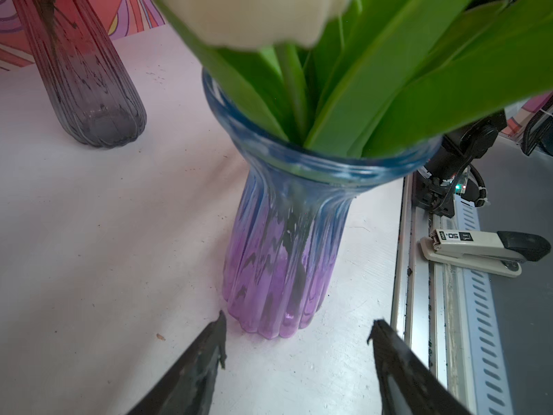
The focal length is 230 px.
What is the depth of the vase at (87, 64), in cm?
28.0
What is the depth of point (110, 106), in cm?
30.3
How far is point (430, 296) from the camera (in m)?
0.302
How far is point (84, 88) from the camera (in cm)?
28.3
